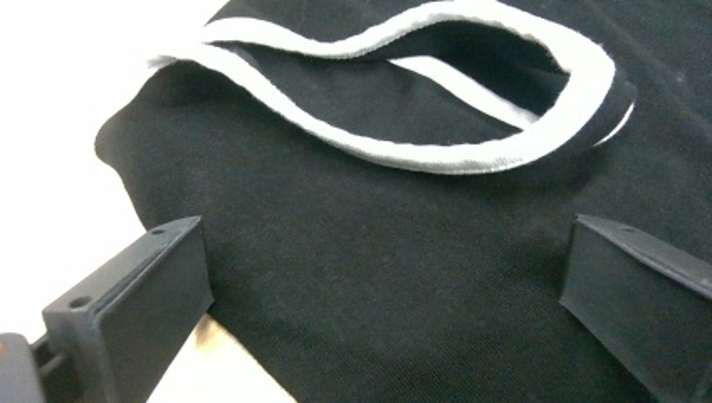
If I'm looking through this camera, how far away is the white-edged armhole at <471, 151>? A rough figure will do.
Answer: It's about 10 cm away.
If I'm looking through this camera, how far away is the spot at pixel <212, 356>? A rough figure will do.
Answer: It's about 9 cm away.
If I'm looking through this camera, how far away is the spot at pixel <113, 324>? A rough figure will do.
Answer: It's about 6 cm away.
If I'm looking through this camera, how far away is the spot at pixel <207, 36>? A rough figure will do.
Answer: It's about 15 cm away.
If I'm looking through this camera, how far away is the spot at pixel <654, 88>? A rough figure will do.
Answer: It's about 14 cm away.
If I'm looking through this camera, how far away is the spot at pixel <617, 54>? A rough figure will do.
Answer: It's about 16 cm away.
